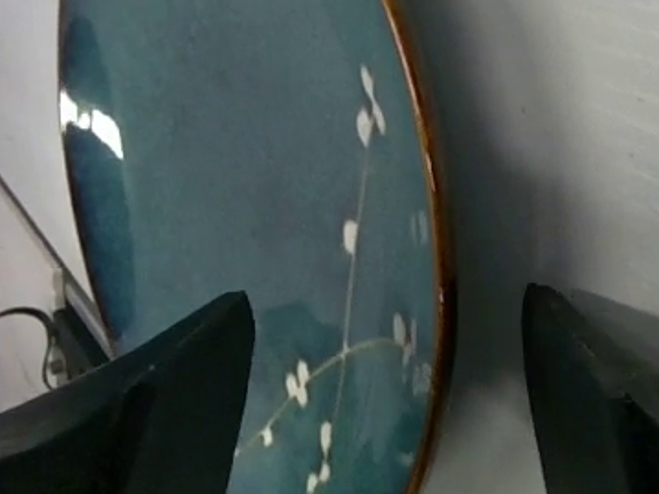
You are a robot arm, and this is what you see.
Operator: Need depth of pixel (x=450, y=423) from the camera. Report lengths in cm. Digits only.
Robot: 17.7
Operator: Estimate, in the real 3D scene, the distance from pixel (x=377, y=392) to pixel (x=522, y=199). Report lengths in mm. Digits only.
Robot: 65
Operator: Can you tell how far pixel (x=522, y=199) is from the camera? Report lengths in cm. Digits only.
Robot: 14.3
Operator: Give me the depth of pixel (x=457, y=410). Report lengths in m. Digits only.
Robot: 0.173
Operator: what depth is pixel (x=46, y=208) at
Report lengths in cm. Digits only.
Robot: 45.0
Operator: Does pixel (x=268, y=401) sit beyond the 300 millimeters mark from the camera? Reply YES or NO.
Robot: NO
